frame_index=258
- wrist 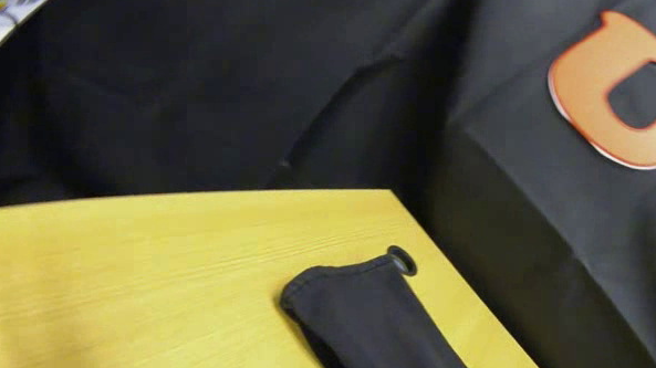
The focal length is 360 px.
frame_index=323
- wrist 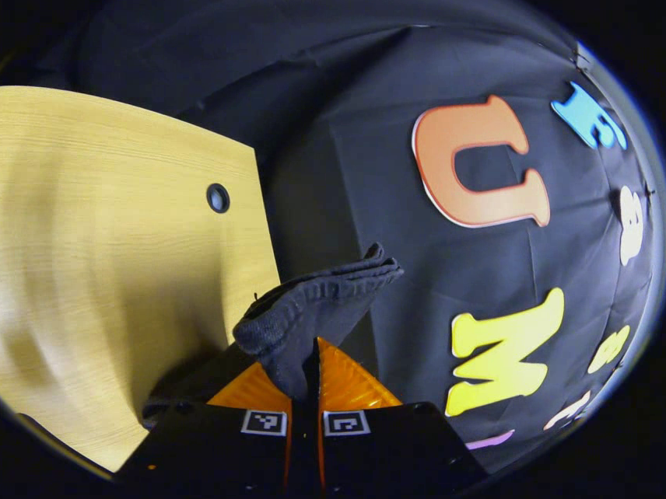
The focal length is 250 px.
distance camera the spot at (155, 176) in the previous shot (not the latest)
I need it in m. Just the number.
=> 0.689
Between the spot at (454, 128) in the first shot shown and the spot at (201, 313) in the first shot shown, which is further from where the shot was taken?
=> spot at (454, 128) in the first shot shown
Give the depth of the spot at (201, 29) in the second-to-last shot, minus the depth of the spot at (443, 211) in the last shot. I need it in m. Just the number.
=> 0.132
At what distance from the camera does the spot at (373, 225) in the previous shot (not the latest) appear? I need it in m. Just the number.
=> 0.455
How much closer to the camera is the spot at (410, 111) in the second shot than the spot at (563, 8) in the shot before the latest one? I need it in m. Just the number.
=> 0.064
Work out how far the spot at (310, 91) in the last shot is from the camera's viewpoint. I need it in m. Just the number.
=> 0.416
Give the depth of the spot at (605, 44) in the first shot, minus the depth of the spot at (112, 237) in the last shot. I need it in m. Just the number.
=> 0.216
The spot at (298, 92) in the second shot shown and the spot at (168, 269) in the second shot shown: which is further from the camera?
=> spot at (298, 92) in the second shot shown
